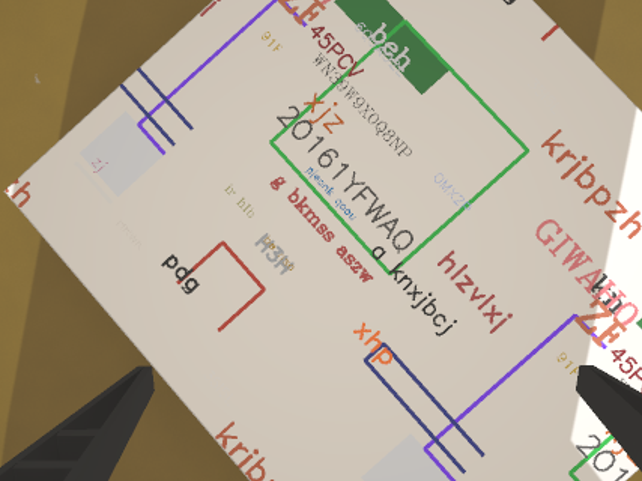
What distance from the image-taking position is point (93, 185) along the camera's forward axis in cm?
16.9

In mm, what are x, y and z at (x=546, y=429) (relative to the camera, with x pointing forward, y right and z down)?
(161, 72, 60)

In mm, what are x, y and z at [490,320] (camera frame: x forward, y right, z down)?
(162, 55, 26)

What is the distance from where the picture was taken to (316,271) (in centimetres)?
16.5

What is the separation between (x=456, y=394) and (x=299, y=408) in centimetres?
5.1

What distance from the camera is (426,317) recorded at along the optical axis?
0.536 ft

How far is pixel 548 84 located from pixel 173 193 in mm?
129

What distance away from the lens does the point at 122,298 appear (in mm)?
168

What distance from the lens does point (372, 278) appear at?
16.4 centimetres

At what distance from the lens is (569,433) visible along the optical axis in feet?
0.527

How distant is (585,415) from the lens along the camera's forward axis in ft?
0.526

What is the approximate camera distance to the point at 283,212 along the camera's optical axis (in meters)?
0.166
